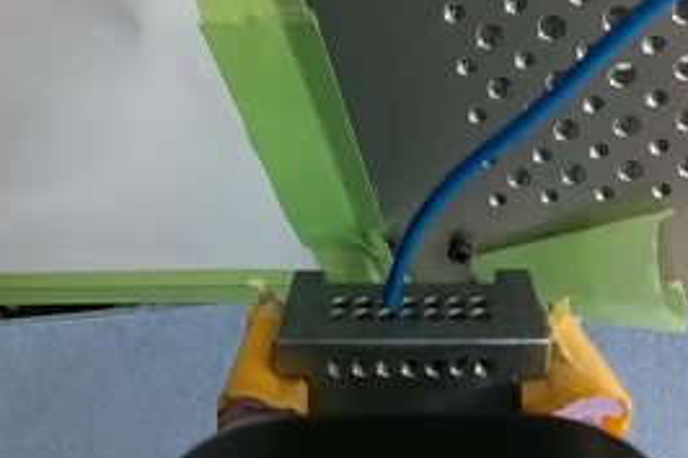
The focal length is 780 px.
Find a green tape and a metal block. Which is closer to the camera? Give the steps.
Green tape: at (593, 265), depth: about 30.8 cm
Metal block: at (440, 353), depth: about 11.5 cm
Comparison: 11.5 < 30.8
Closer to the camera: metal block
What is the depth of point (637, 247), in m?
0.292
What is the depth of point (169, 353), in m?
0.428
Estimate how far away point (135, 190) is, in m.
0.353
